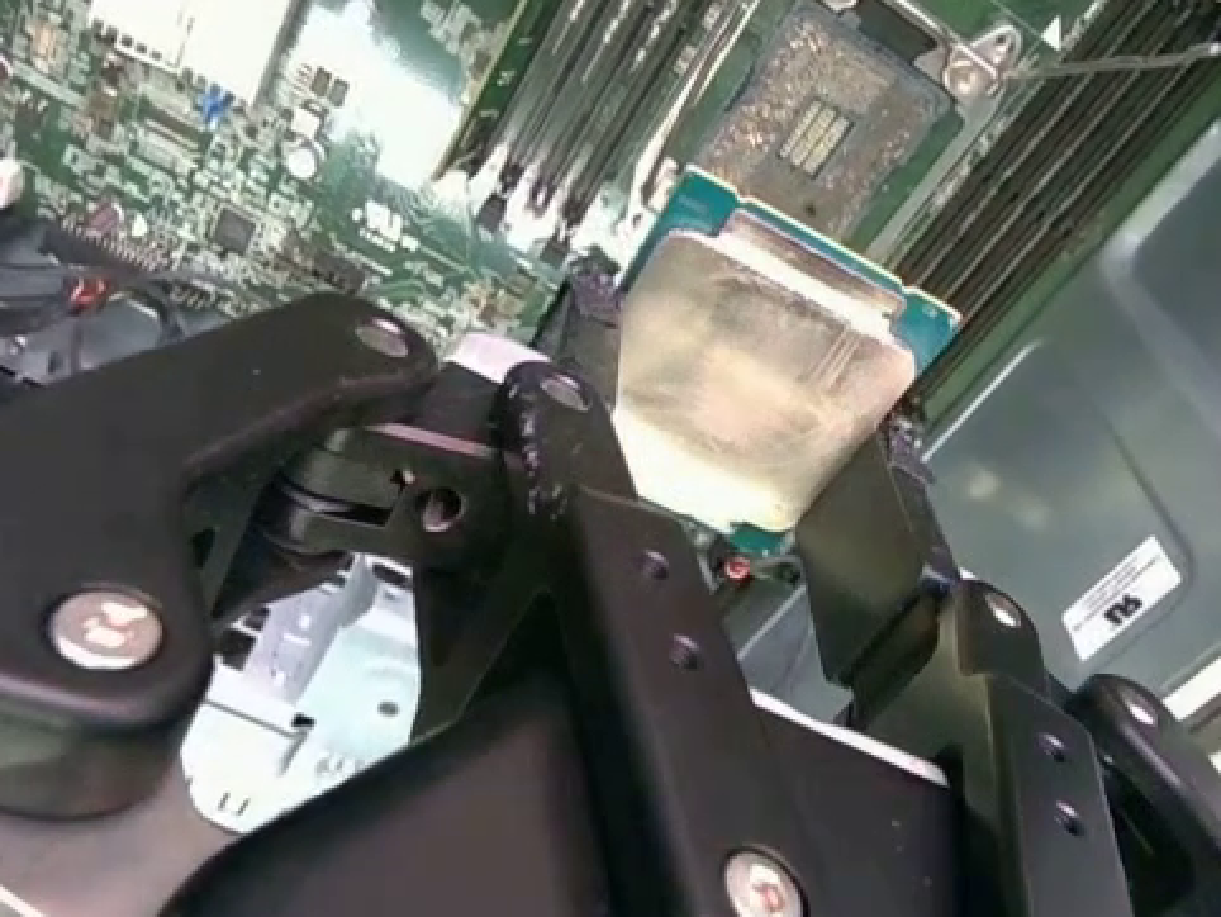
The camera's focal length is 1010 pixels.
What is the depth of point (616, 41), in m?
0.264
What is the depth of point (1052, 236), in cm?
29.3
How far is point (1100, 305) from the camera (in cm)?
28.8
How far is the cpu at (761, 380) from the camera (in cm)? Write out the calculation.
Real size ≈ 4.2 cm
Endpoints: (622, 306), (868, 437)
Size in pixels = √((868 − 622)² + (437 − 306)²) = 279 px
Depth = focal length × real size / size in pixels = 1010 × 4.2 / 279 = 15.2 cm
